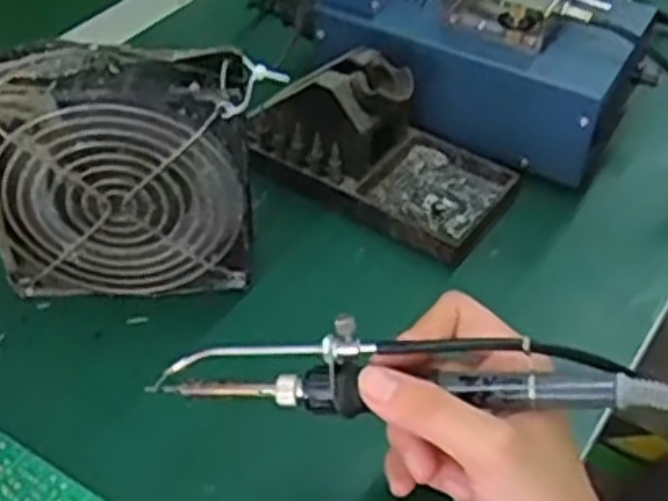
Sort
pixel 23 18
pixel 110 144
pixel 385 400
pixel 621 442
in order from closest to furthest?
pixel 385 400 < pixel 110 144 < pixel 23 18 < pixel 621 442

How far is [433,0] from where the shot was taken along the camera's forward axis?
0.544 meters

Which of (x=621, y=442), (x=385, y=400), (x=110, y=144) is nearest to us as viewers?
(x=385, y=400)

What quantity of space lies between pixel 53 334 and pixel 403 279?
0.589ft

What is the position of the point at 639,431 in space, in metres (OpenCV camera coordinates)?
(0.439, 0.260, 1.315)

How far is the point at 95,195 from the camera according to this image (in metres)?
0.427

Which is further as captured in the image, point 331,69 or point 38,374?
point 331,69

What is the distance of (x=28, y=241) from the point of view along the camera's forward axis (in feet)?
1.455

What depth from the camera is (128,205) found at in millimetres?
432

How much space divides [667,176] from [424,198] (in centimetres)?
17.0

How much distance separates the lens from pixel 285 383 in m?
0.366

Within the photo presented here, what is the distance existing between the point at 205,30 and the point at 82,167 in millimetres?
298

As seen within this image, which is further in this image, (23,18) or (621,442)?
(621,442)

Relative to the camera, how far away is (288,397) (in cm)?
36.3

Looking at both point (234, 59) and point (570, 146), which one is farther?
point (570, 146)

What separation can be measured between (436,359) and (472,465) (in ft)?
0.138

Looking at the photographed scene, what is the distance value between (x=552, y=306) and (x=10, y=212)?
0.283 meters

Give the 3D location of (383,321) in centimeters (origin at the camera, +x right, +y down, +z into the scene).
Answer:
(2.6, 3.8, 48.8)

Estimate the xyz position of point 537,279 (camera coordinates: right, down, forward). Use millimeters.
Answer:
(112, 16, 506)

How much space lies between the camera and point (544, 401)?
337mm

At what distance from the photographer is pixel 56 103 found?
394mm

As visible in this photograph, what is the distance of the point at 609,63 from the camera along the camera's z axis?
0.510 metres

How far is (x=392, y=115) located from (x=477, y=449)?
242 mm
